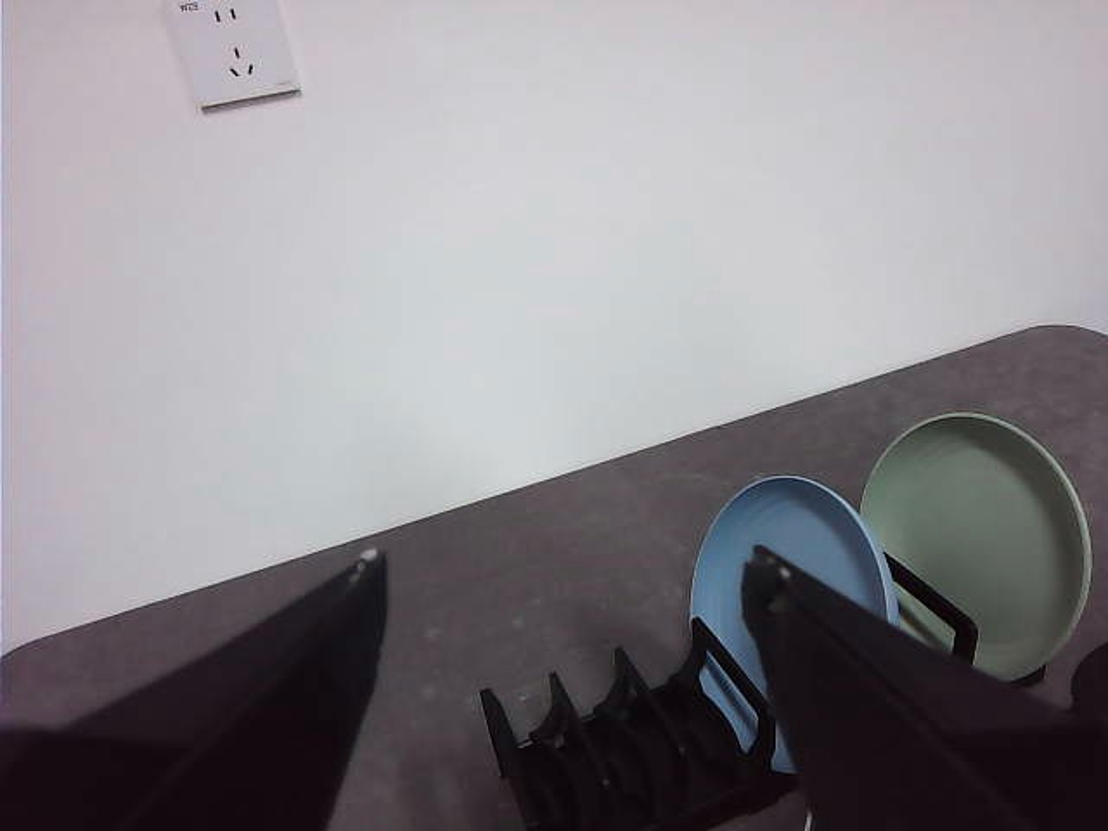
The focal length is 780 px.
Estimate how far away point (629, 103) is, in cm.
79.0
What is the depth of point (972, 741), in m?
0.074
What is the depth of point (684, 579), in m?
0.753
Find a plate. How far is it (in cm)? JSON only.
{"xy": [966, 501], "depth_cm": 61.7}
